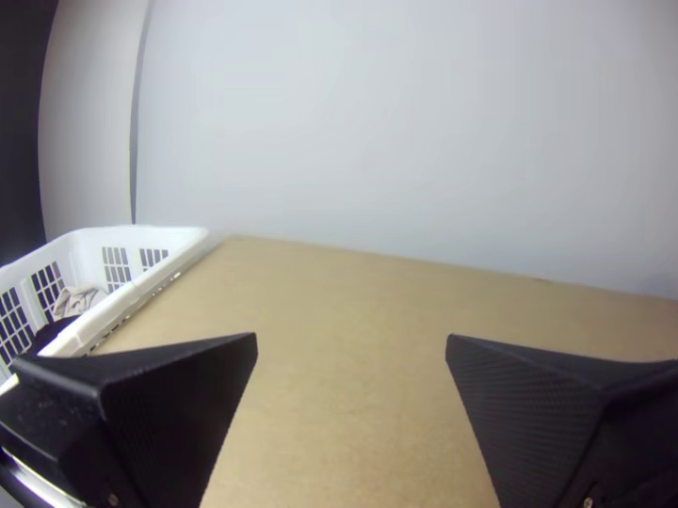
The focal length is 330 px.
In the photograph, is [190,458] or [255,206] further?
[255,206]

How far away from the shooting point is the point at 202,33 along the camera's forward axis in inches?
22.99

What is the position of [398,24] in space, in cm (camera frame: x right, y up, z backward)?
(11.5, 46.3, -52.7)

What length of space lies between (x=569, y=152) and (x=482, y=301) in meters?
0.423

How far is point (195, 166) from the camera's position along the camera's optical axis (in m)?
0.695

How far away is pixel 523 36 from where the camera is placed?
1.575 feet

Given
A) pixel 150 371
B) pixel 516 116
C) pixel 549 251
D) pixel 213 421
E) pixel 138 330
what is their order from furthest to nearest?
1. pixel 549 251
2. pixel 516 116
3. pixel 138 330
4. pixel 213 421
5. pixel 150 371

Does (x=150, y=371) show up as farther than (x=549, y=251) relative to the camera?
No

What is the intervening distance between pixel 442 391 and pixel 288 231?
0.522m

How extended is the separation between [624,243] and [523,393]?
85.9 cm

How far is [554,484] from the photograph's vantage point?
4.4 centimetres

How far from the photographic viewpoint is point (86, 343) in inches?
9.40

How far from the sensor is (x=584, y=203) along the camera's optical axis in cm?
57.6

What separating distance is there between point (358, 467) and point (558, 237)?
0.673 metres

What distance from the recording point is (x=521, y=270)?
25.80 inches

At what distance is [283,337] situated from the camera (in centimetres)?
31.9

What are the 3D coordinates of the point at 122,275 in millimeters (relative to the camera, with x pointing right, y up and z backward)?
(-452, -42, -569)

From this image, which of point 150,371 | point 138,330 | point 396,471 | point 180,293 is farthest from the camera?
point 180,293

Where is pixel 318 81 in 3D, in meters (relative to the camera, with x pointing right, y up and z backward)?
(-0.043, 0.351, -0.594)

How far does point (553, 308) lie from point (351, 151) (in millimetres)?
474

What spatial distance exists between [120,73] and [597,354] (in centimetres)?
118.4

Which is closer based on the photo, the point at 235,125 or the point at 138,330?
the point at 138,330

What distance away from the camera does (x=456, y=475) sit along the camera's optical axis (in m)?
0.178
